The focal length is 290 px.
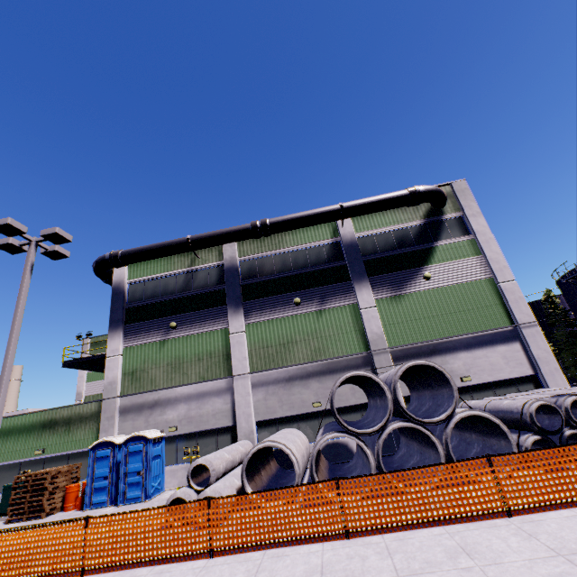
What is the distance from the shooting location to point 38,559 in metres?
6.69

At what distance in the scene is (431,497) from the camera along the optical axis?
615 centimetres

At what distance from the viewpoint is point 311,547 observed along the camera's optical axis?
6.02 meters

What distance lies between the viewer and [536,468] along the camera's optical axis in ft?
19.9

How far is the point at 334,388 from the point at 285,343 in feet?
24.4

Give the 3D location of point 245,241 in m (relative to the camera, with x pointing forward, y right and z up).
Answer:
(20.12, -2.99, 3.30)

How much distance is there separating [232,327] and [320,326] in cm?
539

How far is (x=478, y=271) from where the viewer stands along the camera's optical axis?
17.2 meters

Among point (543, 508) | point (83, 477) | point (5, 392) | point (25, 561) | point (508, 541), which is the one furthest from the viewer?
point (83, 477)

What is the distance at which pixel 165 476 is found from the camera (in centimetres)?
1538

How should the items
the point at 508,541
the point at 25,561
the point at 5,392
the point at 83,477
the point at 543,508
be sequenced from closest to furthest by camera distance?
the point at 508,541 < the point at 543,508 < the point at 25,561 < the point at 5,392 < the point at 83,477

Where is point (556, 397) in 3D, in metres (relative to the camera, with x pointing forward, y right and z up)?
(9.71, 9.03, -3.66)

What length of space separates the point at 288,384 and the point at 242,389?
8.57 ft

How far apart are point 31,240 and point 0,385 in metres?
5.03

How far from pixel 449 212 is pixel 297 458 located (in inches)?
685

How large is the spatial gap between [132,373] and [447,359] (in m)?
18.4

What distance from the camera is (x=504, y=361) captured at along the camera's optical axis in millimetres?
15266

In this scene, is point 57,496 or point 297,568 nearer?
point 297,568

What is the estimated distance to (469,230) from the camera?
18.3 m

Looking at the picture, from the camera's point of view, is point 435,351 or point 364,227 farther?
point 364,227

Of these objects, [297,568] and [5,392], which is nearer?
[297,568]

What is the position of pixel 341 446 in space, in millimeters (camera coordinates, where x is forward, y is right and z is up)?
(14812, 2708, -8124)

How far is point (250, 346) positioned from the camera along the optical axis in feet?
56.9
